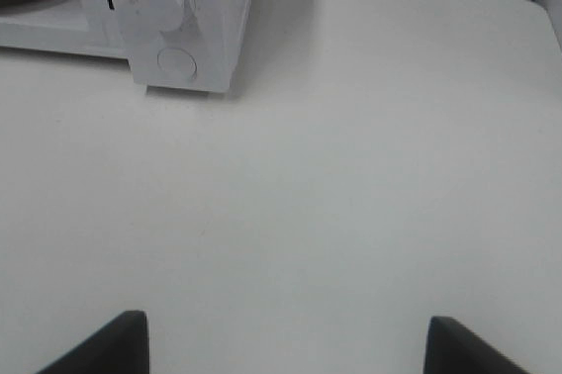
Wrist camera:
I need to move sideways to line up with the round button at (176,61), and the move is 8.8 cm to the left.
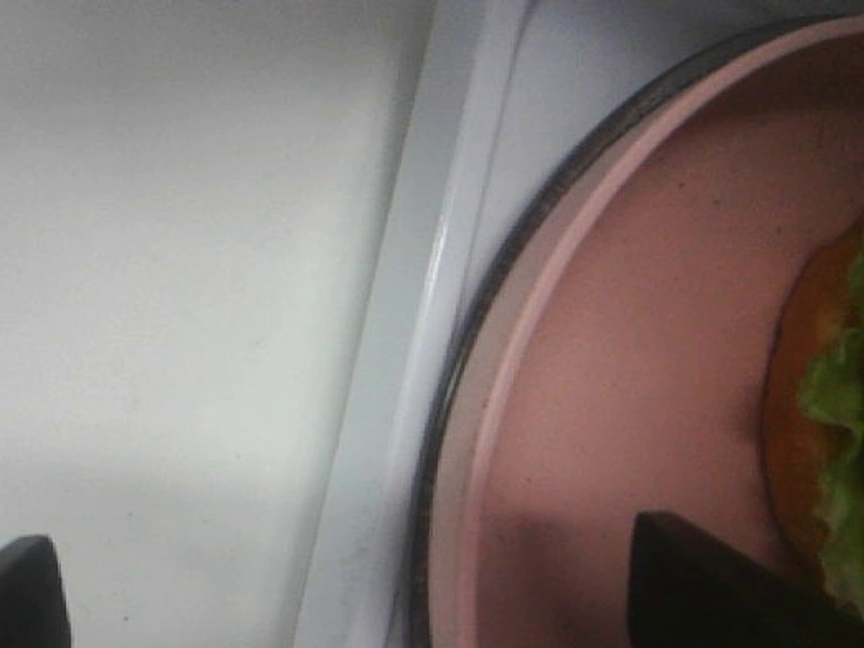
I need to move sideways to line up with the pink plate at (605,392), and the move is 5.6 cm to the right.
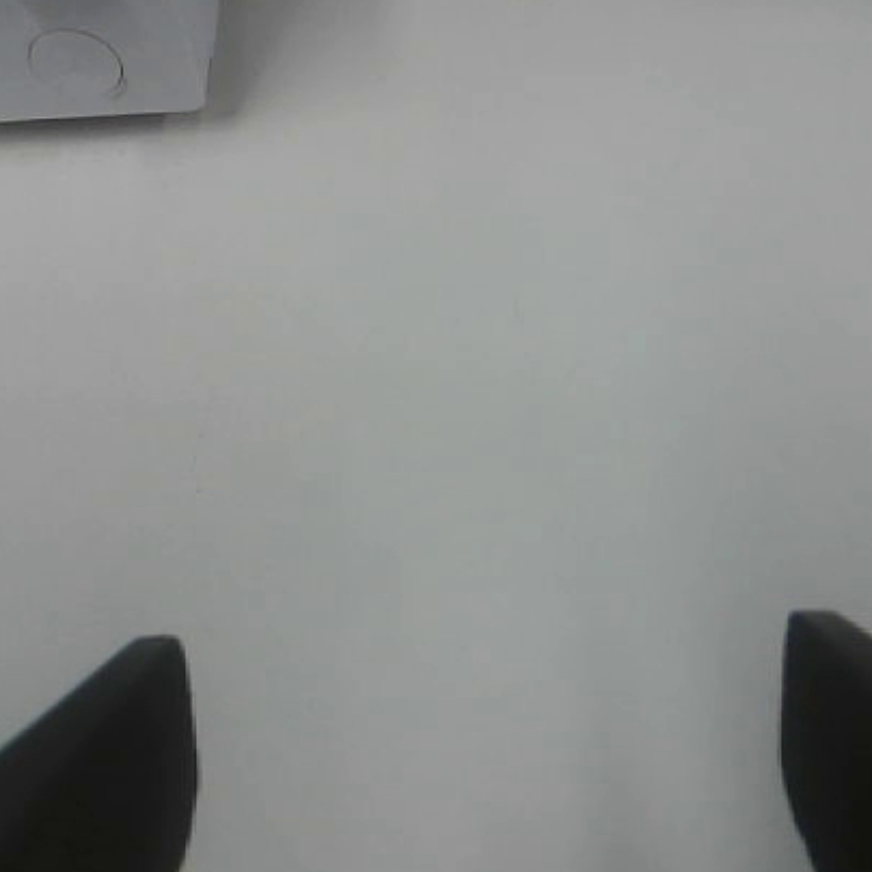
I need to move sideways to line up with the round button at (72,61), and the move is 15.5 cm to the left.
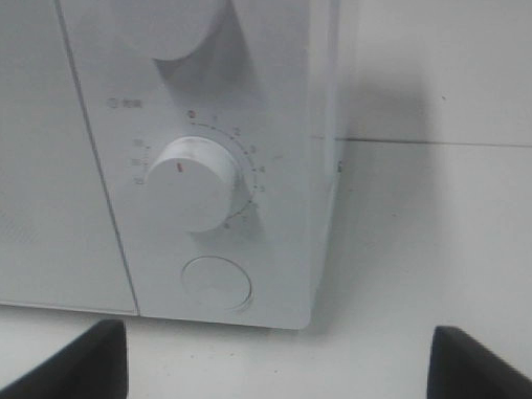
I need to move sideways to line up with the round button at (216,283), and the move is 3.1 cm to the left.
